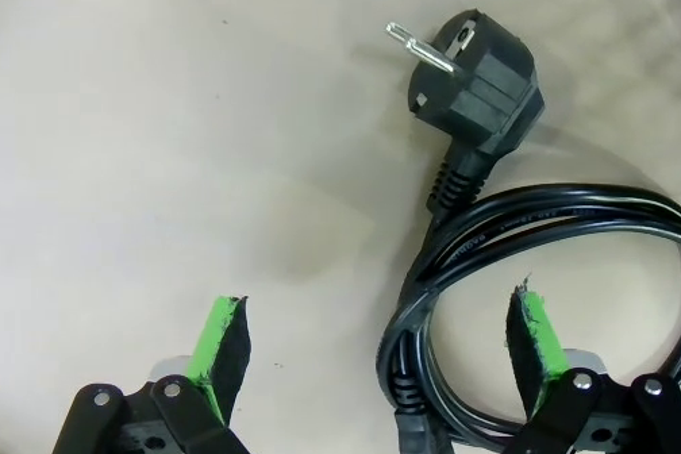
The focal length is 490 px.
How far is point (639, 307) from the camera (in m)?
0.196
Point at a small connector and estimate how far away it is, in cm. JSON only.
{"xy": [473, 84], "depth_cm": 13.1}
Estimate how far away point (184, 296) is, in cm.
18.2
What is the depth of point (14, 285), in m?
0.178
